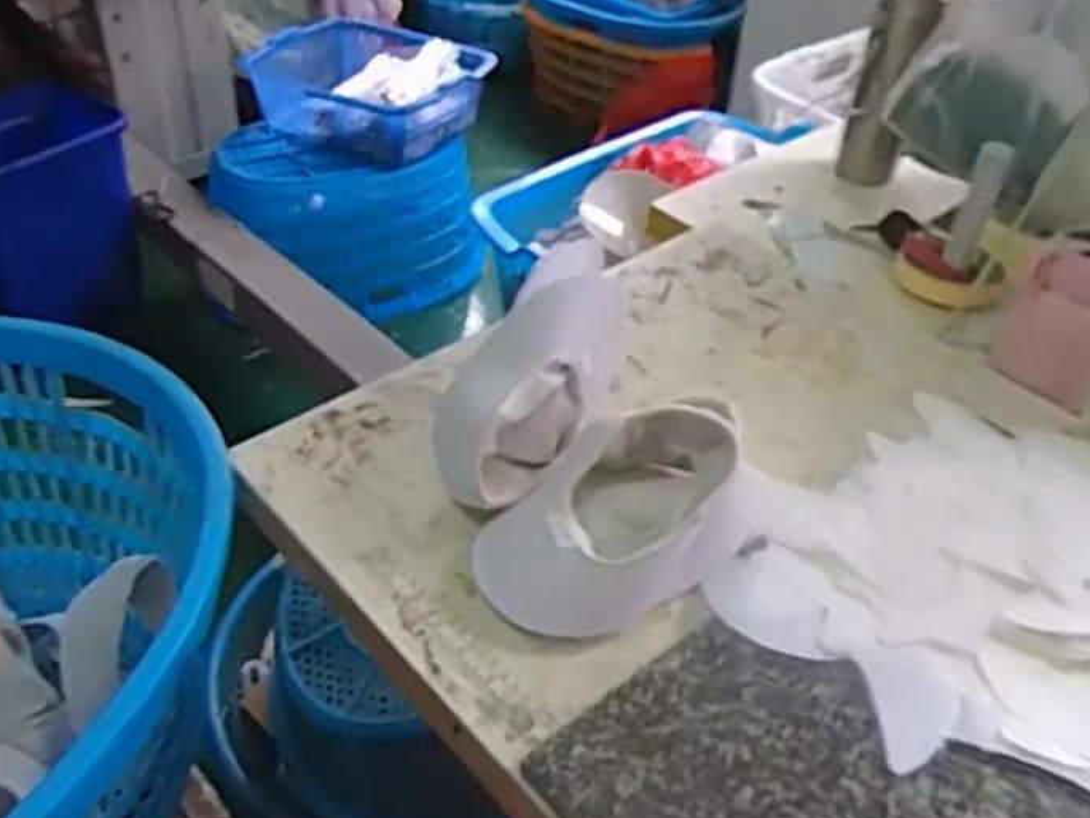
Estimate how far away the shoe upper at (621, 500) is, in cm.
67.4
